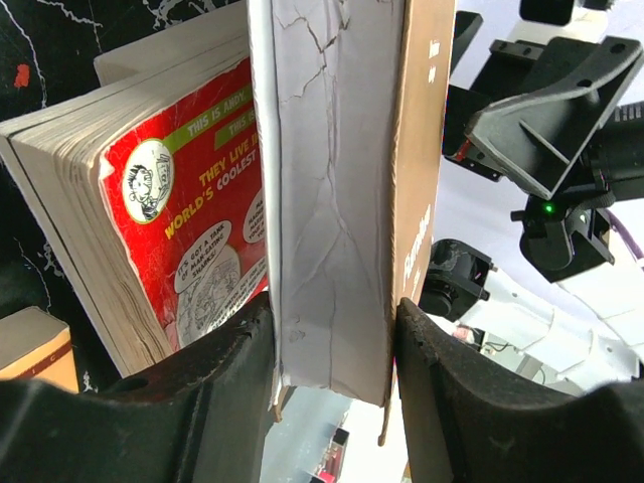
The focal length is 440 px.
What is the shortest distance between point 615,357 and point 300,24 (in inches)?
20.61

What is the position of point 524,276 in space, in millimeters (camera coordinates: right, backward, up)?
(379, -793, -65)

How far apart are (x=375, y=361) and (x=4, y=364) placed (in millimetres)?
107

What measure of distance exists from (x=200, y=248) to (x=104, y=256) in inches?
1.48

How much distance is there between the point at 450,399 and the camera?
0.238 feet

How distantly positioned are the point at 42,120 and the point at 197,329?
0.088 metres

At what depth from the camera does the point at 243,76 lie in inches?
5.72

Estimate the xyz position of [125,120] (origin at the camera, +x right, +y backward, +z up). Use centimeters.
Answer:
(-4.8, -10.9, 3.0)

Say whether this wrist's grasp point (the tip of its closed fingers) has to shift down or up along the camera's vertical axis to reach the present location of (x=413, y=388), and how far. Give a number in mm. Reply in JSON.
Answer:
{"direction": "down", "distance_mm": 18}

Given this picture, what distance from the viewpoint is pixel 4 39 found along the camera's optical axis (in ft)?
0.390

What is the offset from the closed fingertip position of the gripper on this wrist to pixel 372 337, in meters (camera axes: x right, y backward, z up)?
(0.010, 0.031, -0.007)

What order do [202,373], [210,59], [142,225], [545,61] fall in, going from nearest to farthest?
1. [202,373]
2. [142,225]
3. [210,59]
4. [545,61]

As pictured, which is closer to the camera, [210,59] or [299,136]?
[299,136]

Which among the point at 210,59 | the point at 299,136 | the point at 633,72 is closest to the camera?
the point at 299,136

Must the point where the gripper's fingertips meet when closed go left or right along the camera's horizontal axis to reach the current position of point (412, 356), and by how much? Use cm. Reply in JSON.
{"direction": "right", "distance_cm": 1.9}

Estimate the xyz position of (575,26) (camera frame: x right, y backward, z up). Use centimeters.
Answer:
(17.5, -29.1, 14.8)

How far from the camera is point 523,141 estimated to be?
23.5cm

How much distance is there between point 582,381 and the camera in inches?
18.65

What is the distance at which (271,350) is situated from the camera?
0.132 meters

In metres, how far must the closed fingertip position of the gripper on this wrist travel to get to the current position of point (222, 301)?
0.054

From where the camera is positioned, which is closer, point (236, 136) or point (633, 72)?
point (236, 136)

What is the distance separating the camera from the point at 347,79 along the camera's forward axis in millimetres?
94

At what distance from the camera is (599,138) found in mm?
317

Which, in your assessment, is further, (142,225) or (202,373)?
(142,225)

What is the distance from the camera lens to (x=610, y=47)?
0.243 metres

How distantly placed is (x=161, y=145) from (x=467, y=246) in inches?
17.41

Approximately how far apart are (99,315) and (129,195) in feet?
0.181
